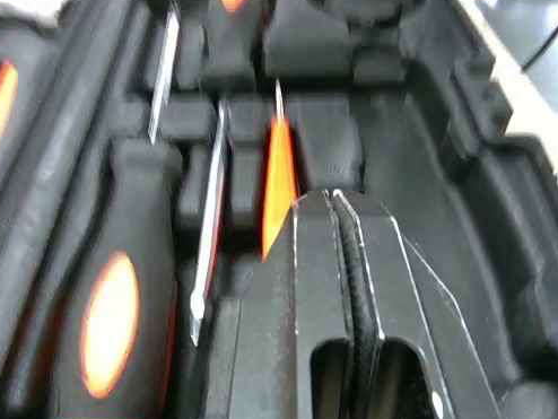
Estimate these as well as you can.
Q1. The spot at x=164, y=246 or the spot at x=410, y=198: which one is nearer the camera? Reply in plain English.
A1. The spot at x=164, y=246 sits closer.

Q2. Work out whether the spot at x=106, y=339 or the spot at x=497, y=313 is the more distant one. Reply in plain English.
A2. The farther one is the spot at x=497, y=313.

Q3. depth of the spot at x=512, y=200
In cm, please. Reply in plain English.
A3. About 12 cm from the camera.

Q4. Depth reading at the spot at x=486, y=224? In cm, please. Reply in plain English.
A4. 13 cm.

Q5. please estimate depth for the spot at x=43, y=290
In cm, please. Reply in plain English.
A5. About 12 cm.

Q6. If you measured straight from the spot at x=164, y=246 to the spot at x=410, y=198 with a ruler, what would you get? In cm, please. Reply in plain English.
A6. Around 8 cm, point to point.

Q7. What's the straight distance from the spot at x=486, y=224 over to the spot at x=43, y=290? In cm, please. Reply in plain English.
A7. 13 cm or so.

